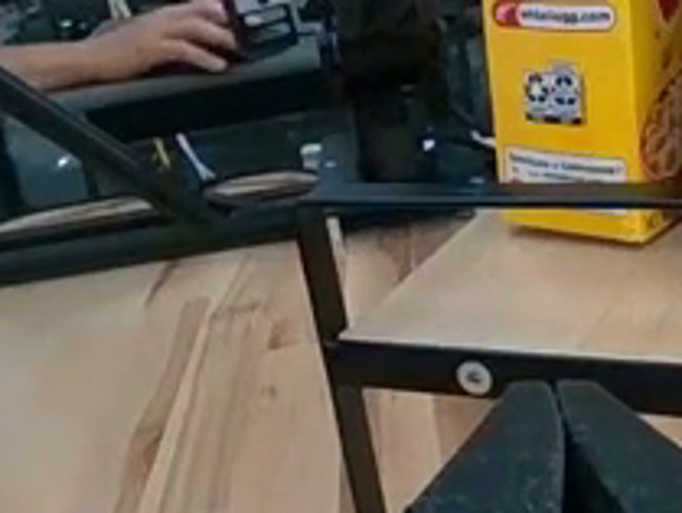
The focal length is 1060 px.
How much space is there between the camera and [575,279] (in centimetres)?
24.6

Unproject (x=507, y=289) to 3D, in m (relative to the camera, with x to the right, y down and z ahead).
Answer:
(0.040, 0.008, 0.247)

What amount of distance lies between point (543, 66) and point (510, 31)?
13 mm

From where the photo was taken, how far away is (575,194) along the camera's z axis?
25.1 cm

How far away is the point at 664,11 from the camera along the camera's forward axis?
0.239m

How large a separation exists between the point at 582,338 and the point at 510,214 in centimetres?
6.9

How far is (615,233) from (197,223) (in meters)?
0.552

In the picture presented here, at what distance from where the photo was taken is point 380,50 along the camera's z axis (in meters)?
0.722

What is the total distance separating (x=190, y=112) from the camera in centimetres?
111.1

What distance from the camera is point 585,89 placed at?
0.245 metres

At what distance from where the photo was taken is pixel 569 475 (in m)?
0.085

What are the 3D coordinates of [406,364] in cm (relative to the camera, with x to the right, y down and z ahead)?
(1.5, 2.3, 23.2)

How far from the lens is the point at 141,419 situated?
1.807 feet

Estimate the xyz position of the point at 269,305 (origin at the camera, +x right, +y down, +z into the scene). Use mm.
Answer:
(-42, 30, 666)

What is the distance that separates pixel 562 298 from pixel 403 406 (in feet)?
0.925

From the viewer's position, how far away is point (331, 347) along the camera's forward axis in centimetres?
24.1

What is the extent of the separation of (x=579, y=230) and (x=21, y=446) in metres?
0.374
